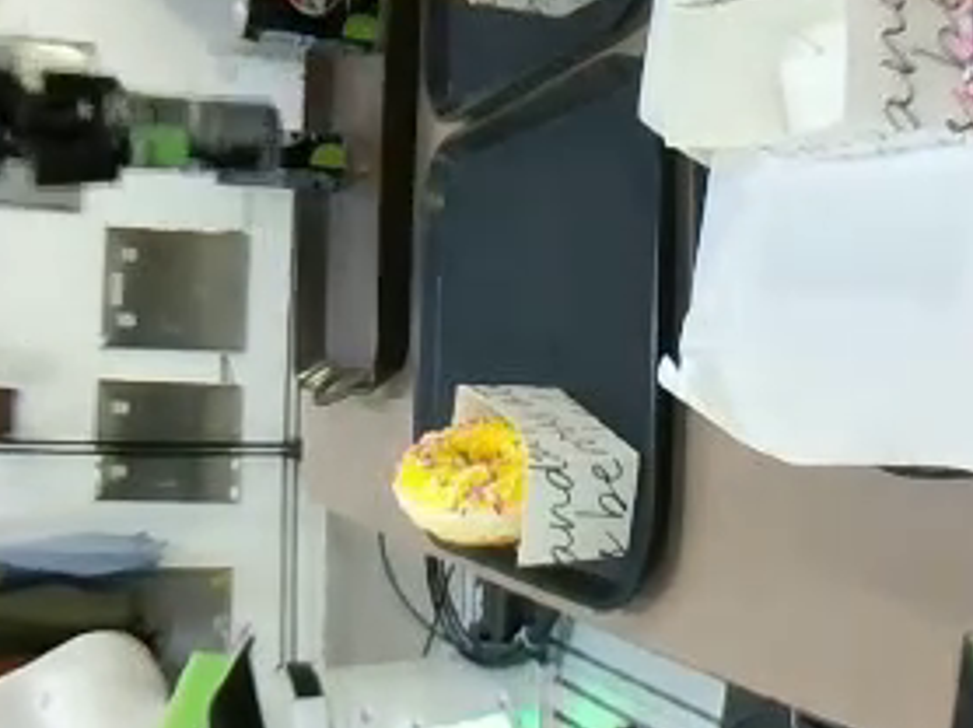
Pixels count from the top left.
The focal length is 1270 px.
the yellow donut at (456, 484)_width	0.057 m.
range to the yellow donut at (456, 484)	0.595 m.
